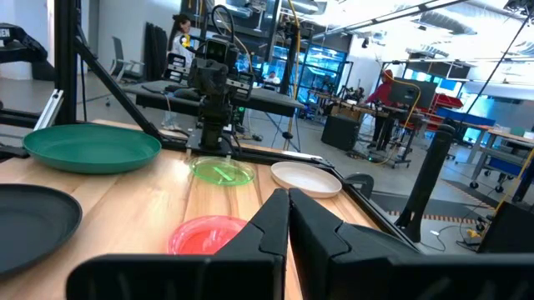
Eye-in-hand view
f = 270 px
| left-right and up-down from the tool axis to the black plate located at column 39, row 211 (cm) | 31.2 to the left and 14.5 down |
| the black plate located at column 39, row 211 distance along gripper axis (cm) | 21.0 |
